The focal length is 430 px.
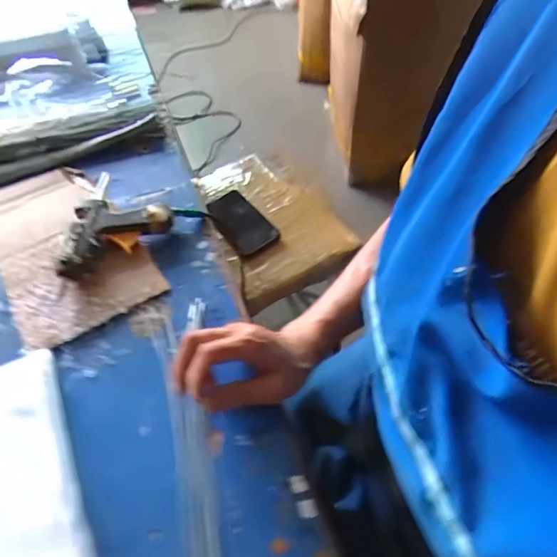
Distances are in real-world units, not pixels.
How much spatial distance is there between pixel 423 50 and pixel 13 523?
4.425 ft

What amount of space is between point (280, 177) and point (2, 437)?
0.674 metres

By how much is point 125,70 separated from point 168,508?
689mm

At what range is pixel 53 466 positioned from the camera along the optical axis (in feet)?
1.115

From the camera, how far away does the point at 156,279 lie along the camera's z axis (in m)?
0.460

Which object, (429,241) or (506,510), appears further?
(429,241)

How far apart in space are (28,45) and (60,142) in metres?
0.218

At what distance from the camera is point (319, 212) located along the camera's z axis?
0.818 meters

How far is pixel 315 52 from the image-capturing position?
1844mm

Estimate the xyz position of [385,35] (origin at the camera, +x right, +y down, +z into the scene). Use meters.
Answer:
(0.283, -0.642, 1.143)

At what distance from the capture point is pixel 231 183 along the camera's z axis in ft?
2.921

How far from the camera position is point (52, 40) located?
0.694m

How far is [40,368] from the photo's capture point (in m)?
0.393

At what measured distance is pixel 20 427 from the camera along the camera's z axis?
0.357 m

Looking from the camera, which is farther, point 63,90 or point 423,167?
point 63,90

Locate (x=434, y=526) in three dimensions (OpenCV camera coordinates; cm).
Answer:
(8.9, 14.1, 24.7)

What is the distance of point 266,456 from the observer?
0.356 meters

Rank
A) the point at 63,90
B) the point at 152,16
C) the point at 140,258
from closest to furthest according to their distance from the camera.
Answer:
1. the point at 140,258
2. the point at 63,90
3. the point at 152,16

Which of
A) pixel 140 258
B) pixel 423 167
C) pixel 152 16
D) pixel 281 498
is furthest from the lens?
pixel 152 16

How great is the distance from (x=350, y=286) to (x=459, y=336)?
21.4cm

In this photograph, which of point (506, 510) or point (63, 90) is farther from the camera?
point (63, 90)

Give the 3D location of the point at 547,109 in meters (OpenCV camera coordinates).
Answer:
(0.126, -0.080, 0.204)

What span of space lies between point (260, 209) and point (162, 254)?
0.365m
